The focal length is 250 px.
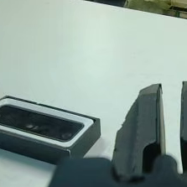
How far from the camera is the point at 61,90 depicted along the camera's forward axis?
1.110ft

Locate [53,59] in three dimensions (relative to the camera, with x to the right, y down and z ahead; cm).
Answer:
(-5.7, -5.2, 42.3)

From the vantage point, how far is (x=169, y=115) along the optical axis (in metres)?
0.268

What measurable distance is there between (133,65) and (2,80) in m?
0.177

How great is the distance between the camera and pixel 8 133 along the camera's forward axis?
0.236 metres

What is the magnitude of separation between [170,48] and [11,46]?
27.2cm

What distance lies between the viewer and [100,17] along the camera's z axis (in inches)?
25.31

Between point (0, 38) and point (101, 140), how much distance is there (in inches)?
13.38

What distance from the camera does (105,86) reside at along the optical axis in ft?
1.130

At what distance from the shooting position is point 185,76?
35.8 centimetres

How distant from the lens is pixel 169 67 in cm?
38.8

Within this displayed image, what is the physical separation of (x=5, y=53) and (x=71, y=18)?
22.7 centimetres

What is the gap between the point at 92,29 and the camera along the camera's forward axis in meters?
0.557

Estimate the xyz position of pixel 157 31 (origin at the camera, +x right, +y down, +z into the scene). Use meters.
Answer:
(0.139, -0.142, 0.553)

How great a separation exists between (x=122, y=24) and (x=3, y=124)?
1.368 feet

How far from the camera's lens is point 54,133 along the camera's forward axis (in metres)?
0.232

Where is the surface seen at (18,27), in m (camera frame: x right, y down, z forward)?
(-0.142, -0.132, 0.570)
